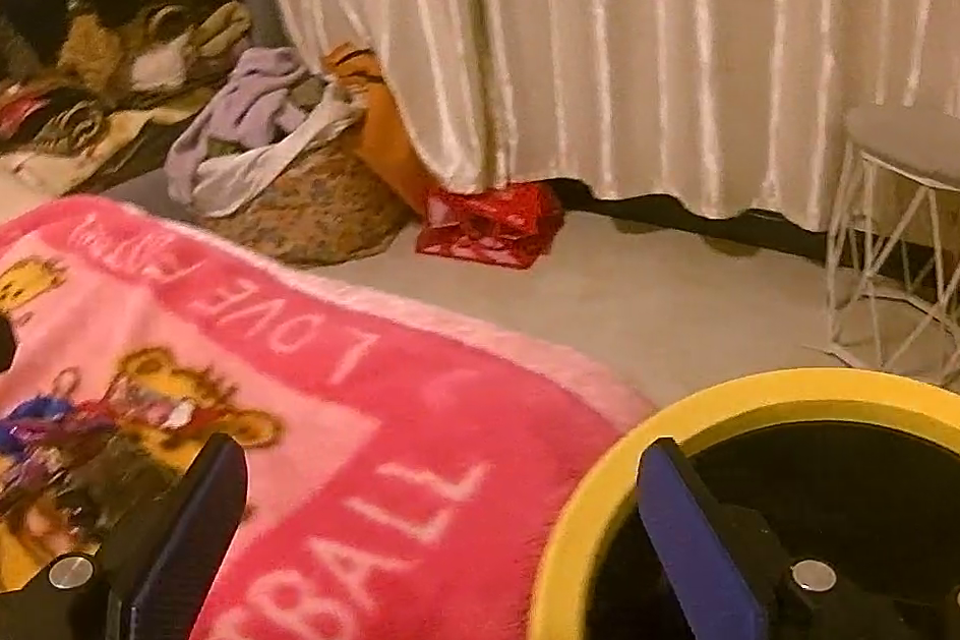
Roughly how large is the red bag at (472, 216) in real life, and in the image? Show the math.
Actual size ≈ 33.7 cm
Edges: (426, 209), (558, 230)
Size in pixels = √((558 - 426)² + (230 - 209)²) = 134 px
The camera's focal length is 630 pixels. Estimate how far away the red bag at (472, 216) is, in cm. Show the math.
Distance = focal length · actual size / size in pixels = 630 · 33.7 / 134 = 158.4 cm
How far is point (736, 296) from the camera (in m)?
1.233
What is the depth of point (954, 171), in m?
0.704
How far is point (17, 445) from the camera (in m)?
0.292
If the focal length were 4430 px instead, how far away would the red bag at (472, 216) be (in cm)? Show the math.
Distance = focal length · actual size / size in pixels = 4430 · 33.7 / 134 = 1114.1 cm
